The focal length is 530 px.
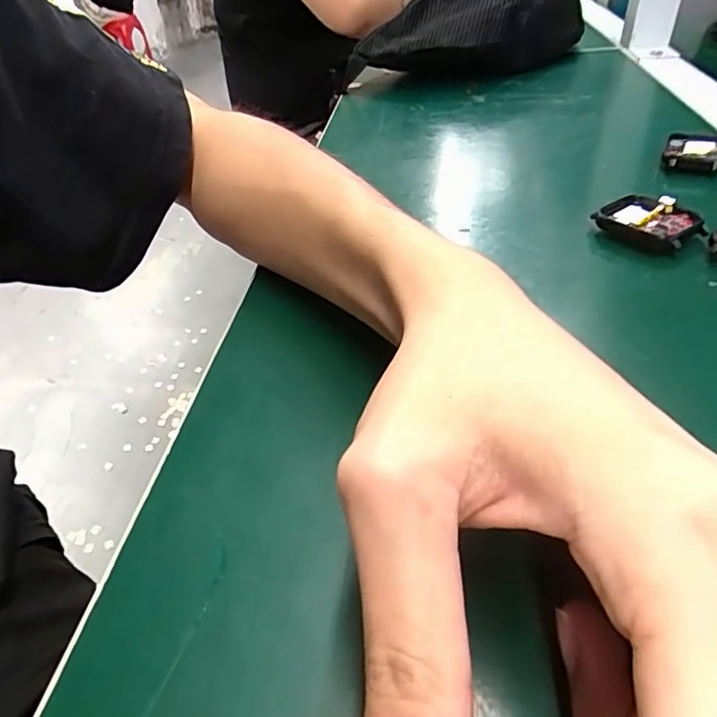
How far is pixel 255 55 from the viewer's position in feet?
3.310

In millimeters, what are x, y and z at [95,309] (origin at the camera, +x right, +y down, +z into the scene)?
(-842, -159, 1658)

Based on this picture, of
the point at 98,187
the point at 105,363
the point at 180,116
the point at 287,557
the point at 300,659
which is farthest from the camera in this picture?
the point at 105,363

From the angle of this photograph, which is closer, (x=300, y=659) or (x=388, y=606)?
(x=388, y=606)

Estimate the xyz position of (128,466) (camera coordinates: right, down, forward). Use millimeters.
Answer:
(-513, 239, 1166)

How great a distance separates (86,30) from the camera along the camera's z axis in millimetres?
249

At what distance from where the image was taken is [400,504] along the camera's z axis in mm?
109

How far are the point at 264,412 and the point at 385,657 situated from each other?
0.407 ft

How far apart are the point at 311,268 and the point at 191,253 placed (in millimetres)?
1759

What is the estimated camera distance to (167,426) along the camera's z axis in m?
1.230

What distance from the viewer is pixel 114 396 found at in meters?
1.319

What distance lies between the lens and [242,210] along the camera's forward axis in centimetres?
26.8

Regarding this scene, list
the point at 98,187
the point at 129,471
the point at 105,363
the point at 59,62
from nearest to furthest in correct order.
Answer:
1. the point at 59,62
2. the point at 98,187
3. the point at 129,471
4. the point at 105,363

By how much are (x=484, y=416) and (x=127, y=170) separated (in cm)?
24.3

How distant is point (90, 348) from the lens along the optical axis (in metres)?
1.557

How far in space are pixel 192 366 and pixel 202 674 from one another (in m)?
1.332

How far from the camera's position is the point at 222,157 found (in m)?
0.286

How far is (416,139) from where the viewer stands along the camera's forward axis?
0.429 meters

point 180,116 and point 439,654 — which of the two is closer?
point 439,654

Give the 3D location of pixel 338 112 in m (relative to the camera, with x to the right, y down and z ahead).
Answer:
(-0.023, -0.277, 0.588)

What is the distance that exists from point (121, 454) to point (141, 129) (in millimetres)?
1052

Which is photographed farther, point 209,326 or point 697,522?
point 209,326
